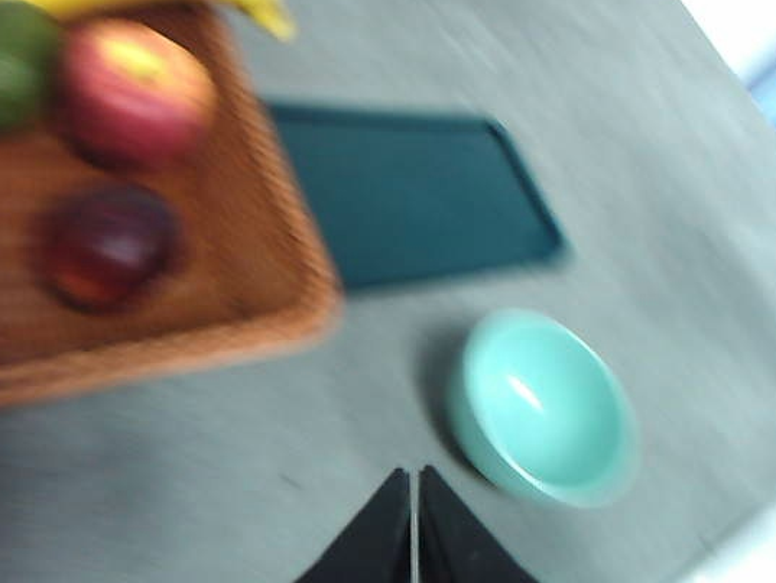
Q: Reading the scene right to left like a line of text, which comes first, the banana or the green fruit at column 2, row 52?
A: The banana
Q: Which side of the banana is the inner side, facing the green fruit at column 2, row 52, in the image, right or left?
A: Left
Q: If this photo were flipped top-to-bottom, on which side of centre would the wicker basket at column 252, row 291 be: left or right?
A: Left
